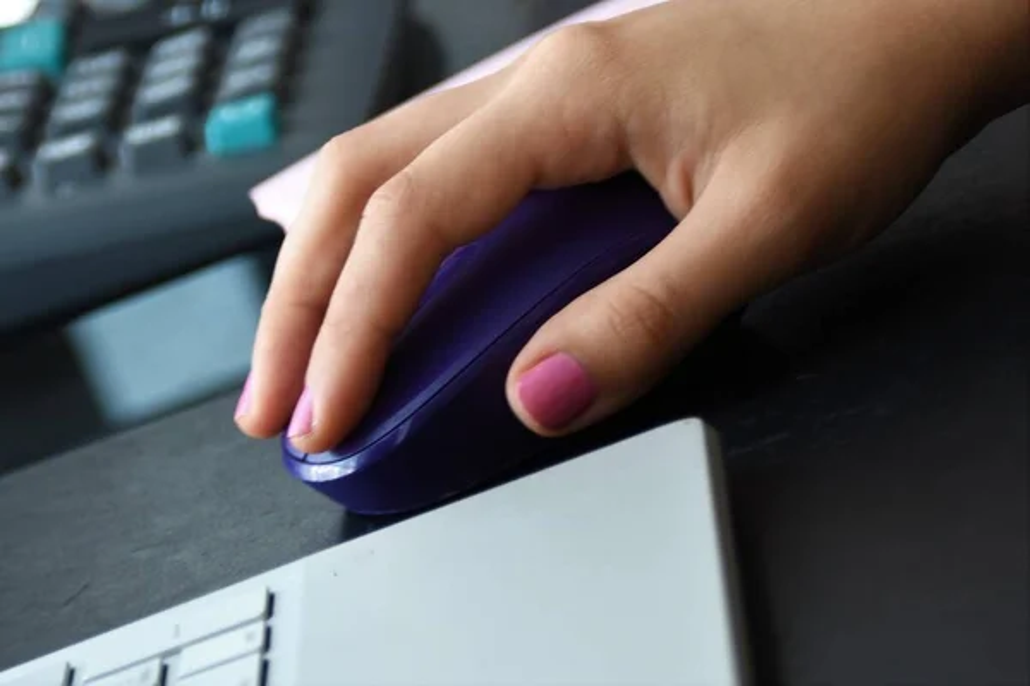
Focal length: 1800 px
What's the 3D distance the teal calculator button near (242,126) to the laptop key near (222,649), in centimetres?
17.5 centimetres
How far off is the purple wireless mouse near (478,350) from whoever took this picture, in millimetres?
337 millimetres
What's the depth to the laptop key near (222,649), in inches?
12.5 inches
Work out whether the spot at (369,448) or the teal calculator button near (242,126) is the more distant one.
the teal calculator button near (242,126)
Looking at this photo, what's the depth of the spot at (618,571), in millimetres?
305 millimetres
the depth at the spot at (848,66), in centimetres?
34.6 centimetres
